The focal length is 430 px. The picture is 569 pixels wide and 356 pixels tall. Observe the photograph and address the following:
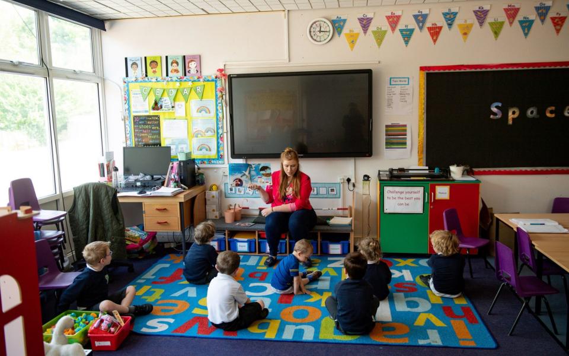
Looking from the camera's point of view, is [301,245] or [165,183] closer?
[301,245]

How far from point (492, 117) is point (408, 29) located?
4.31 ft

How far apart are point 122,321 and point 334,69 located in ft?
10.9

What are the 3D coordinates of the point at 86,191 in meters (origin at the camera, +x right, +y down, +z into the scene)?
(-1.92, 0.14, 4.20)

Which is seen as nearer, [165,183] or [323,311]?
[323,311]

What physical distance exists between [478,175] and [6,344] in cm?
459

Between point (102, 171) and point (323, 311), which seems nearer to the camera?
point (323, 311)

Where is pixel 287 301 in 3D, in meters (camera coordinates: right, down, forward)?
(0.02, 1.01, 3.55)

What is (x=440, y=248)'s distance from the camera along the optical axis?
3439mm

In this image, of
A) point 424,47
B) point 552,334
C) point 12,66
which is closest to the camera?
point 552,334

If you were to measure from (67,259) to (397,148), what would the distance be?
3.74 m

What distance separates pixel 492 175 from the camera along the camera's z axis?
4777mm

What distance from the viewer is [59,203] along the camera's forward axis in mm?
4539

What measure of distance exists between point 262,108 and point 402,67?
5.31 ft

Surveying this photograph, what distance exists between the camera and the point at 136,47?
519cm

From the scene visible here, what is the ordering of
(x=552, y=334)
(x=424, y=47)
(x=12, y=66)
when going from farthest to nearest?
(x=424, y=47) > (x=12, y=66) > (x=552, y=334)

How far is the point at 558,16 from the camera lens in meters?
4.50

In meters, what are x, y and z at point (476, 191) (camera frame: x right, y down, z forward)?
(1.97, 0.14, 4.45)

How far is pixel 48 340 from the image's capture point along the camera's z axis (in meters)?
2.72

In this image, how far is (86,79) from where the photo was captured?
16.5 feet

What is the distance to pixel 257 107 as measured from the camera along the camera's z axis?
196 inches

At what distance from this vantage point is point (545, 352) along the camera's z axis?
2.74 m

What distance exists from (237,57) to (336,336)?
332 centimetres
